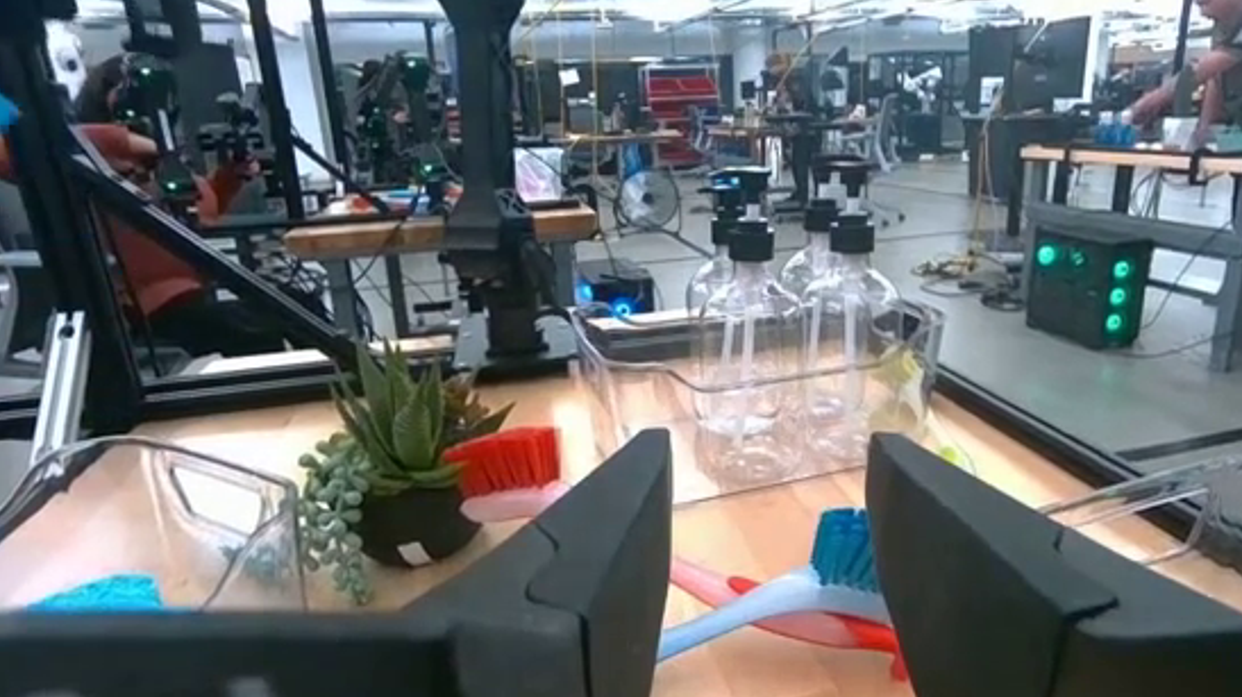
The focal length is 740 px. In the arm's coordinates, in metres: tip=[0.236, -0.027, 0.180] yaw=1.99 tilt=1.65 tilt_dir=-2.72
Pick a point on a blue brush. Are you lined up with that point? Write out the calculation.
Blue brush: at (832, 586)
Going straight down, the gripper lands: below the picture
Gap right in the picture ~ 0.044 m
Gap up in the picture ~ 0.194 m
Picture right, in the arm's axes = (cos(yaw), sin(yaw)) = (cos(1.99), sin(1.99)) = (-0.407, 0.913)
Picture up, in the arm's axes = (-sin(yaw), cos(yaw)) = (-0.913, -0.407)
Move = gap right * picture right + gap up * picture up = 0.044 * (-0.407, 0.913) + 0.194 * (-0.913, -0.407) = (-0.195, -0.039) m
New position = tip + move = (0.236, -0.027) + (-0.195, -0.039) = (0.041, -0.066) m
Length of the move = sqrt((-0.195)**2 + (-0.039)**2) = 0.199 m
Lined up (within 0.02 m)? 0.199 >= 0.02, so no
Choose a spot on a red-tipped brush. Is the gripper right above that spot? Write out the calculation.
Red-tipped brush: at (509, 486)
Going straight down, the gripper lands: below the picture
Gap right in the picture ~ -0.117 m
Gap up in the picture ~ 0.259 m
Picture right, in the arm's axes = (cos(yaw), sin(yaw)) = (cos(1.99), sin(1.99)) = (-0.407, 0.913)
Picture up, in the arm's axes = (-sin(yaw), cos(yaw)) = (-0.913, -0.407)
Move = gap right * picture right + gap up * picture up = -0.117 * (-0.407, 0.913) + 0.259 * (-0.913, -0.407) = (-0.189, -0.212) m
New position = tip + move = (0.236, -0.027) + (-0.189, -0.212) = (0.047, -0.239) m
Length of the move = sqrt((-0.189)**2 + (-0.212)**2) = 0.284 m
Lined up (within 0.02 m)? 0.284 >= 0.02, so no
